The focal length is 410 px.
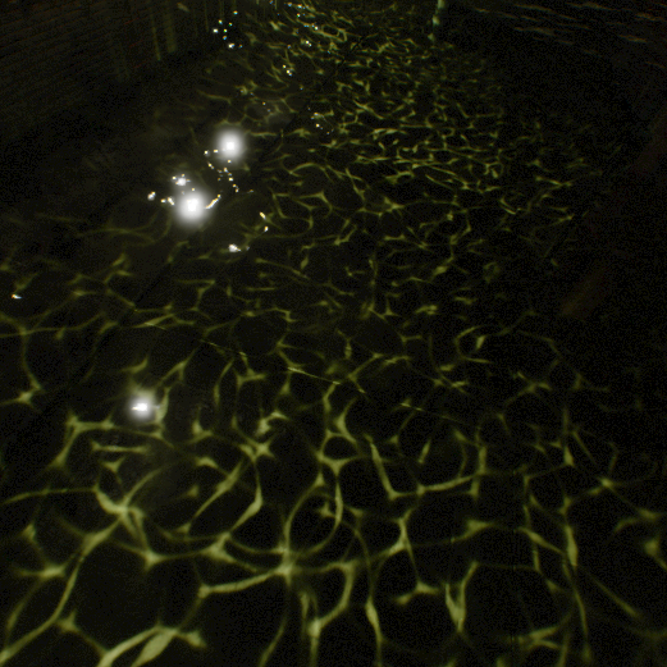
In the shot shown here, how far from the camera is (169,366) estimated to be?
16.2ft

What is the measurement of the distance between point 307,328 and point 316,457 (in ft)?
6.02

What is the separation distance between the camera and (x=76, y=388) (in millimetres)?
4597

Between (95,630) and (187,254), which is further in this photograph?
(187,254)

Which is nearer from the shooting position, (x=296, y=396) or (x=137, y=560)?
(x=137, y=560)

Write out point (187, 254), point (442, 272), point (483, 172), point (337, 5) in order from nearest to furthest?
point (187, 254)
point (442, 272)
point (483, 172)
point (337, 5)

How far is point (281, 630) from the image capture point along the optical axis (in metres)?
3.60

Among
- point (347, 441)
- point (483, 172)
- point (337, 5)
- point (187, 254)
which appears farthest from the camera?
point (337, 5)

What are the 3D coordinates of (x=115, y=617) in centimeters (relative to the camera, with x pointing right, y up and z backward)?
(-185, -243, -352)

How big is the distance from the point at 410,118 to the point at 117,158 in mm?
7175

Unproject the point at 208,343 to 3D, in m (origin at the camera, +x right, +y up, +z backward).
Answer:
(-1.57, -0.13, -5.18)

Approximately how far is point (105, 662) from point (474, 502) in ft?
11.8

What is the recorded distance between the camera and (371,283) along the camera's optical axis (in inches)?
256

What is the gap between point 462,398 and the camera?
5.13 m

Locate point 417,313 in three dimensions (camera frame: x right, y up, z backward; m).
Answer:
(1.30, 0.31, -6.22)

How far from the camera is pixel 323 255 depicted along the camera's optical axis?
6771mm

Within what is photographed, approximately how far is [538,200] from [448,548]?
23.0 ft

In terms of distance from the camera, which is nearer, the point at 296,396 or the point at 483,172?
the point at 296,396

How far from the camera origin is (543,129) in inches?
405

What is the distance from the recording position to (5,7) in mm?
5093

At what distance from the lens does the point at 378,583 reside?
390 cm

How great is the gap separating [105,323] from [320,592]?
3.87 m

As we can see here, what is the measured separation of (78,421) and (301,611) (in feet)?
9.67
